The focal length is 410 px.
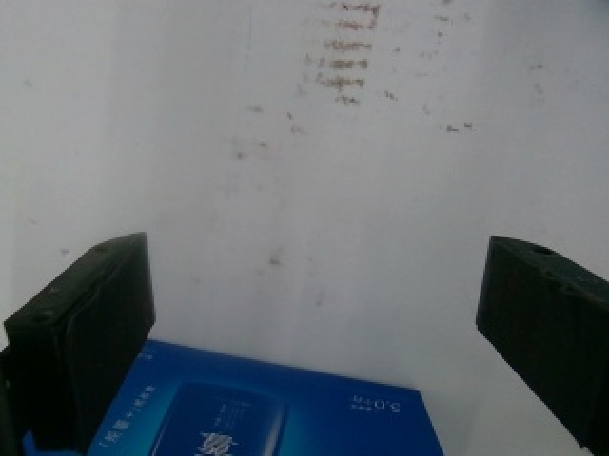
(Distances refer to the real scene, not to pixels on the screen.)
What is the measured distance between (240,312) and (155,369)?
0.068 meters

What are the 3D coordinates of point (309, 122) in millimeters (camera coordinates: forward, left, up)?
(270, -3, 69)

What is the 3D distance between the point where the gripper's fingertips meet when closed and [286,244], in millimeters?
171

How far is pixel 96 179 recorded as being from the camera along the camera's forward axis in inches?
11.05

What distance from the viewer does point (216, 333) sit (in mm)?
298

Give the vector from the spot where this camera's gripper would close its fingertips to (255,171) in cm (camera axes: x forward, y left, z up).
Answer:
(16.2, 3.4, 4.5)

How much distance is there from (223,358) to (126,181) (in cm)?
14.3

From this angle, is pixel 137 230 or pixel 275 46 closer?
pixel 275 46

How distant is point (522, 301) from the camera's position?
8.2 centimetres

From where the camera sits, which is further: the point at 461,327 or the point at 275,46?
the point at 461,327

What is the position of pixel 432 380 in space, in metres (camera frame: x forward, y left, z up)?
(0.298, -0.090, -0.108)

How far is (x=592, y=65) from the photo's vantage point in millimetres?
260

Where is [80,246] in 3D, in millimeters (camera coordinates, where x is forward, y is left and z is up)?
(291, 164, -13)

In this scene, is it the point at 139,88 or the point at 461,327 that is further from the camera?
the point at 461,327

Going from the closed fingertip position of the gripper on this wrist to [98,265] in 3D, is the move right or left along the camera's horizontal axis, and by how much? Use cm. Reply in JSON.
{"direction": "left", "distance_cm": 4.2}

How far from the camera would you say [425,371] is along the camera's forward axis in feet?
0.975

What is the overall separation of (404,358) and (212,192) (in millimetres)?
177

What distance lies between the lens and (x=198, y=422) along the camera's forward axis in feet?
0.724

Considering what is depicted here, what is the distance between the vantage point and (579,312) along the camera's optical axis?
0.069 m

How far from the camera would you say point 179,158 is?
276mm

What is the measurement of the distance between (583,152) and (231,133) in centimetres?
22.2

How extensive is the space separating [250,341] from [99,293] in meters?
0.236

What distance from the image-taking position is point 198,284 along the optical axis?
0.956ft

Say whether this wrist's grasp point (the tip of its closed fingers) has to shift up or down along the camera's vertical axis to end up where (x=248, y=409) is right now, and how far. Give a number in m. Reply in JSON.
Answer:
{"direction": "down", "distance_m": 0.099}

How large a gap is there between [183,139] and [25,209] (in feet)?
0.431
